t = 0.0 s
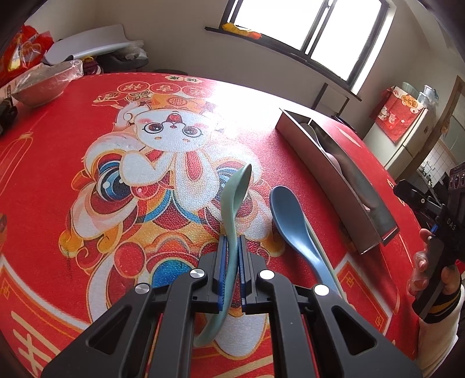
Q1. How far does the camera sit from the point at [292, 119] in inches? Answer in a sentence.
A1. It's about 10.7 inches away.

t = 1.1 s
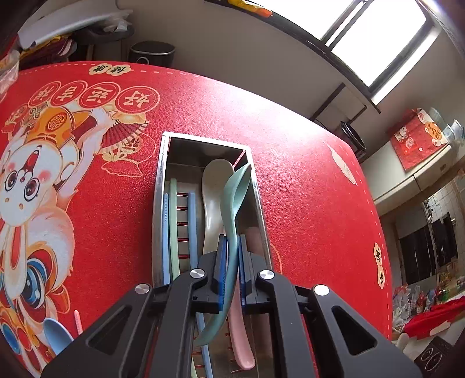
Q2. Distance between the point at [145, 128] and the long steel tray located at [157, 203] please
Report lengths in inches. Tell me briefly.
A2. Close to 5.1 inches.

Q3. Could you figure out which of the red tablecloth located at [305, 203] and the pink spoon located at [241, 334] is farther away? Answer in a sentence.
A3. It's the red tablecloth.

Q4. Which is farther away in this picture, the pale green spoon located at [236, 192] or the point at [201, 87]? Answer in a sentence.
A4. It would be the point at [201, 87].

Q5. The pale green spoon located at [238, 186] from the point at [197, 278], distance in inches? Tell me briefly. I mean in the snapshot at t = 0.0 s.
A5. roughly 3.4 inches

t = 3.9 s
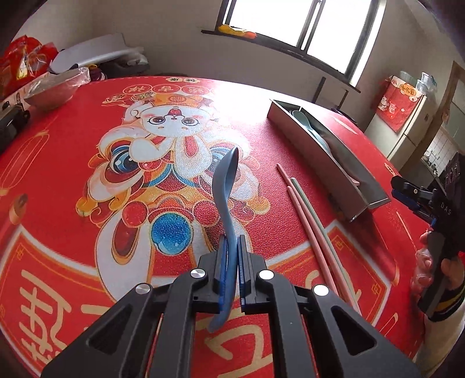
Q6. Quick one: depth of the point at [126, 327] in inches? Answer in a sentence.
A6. The depth is 1.6 inches.

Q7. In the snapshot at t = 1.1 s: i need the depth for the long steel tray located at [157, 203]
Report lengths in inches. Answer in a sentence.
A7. Its depth is about 5.0 inches.

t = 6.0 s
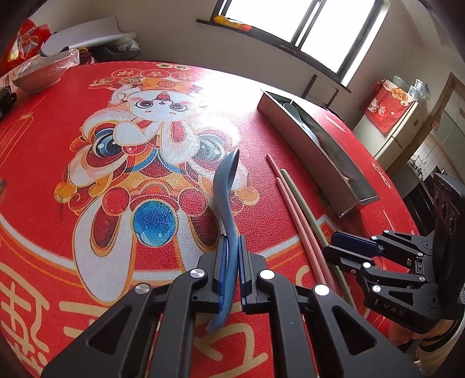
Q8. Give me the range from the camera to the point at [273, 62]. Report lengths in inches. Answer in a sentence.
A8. It's roughly 41.4 inches from the lens.

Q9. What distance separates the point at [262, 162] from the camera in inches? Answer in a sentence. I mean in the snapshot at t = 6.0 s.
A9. The point at [262, 162] sits about 8.5 inches away.

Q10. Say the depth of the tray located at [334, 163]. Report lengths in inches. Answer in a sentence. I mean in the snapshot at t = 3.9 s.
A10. The depth is 8.2 inches.

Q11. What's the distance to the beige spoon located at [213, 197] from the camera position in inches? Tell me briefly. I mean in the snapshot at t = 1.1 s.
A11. Somewhere near 7.2 inches.

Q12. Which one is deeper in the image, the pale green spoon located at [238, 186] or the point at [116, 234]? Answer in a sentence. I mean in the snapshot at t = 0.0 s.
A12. The pale green spoon located at [238, 186] is deeper.

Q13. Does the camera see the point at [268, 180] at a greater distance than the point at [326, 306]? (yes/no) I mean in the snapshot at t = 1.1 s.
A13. Yes

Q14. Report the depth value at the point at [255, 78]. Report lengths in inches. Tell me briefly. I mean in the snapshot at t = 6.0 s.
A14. Close to 45.0 inches.

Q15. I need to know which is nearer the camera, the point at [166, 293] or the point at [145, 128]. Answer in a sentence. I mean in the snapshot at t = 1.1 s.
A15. I'd say the point at [166, 293].

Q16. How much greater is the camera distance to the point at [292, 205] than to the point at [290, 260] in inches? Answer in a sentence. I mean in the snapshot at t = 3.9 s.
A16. My estimate is 1.8 inches.

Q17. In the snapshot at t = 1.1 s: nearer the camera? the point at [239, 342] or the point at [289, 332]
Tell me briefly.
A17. Looks like the point at [289, 332].

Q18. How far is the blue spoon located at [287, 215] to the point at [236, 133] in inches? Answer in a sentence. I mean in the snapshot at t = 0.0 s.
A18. My estimate is 6.1 inches.

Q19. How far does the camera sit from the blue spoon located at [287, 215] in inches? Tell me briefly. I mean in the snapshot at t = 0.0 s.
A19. Estimated at 6.3 inches.

